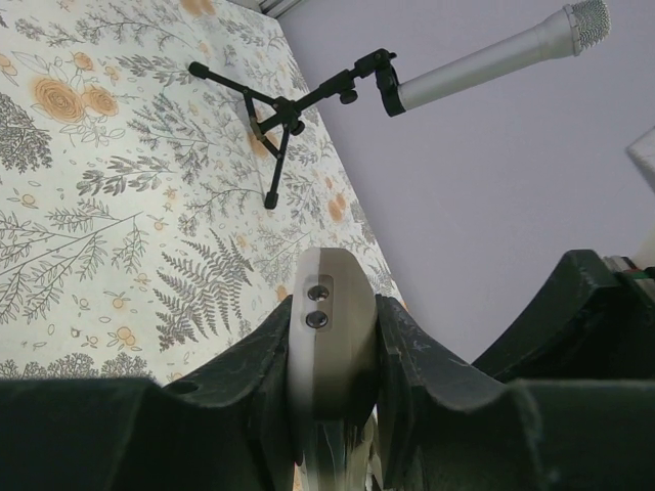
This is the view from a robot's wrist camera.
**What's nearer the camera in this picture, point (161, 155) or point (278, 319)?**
Point (278, 319).

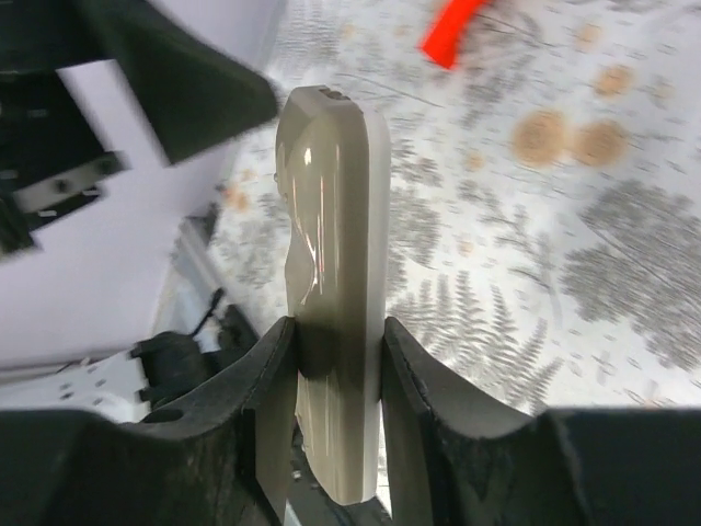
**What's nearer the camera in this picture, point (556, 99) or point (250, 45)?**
Point (556, 99).

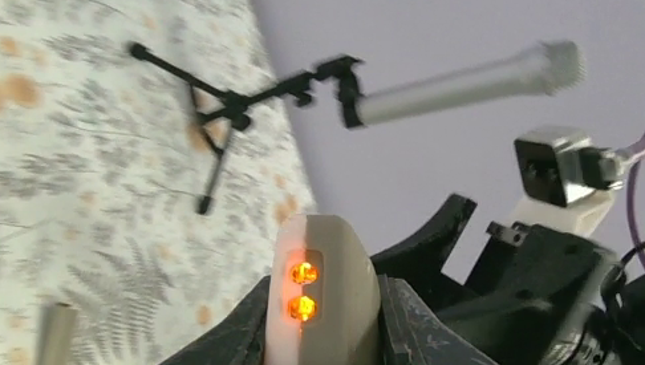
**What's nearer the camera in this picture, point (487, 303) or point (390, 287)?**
Point (390, 287).

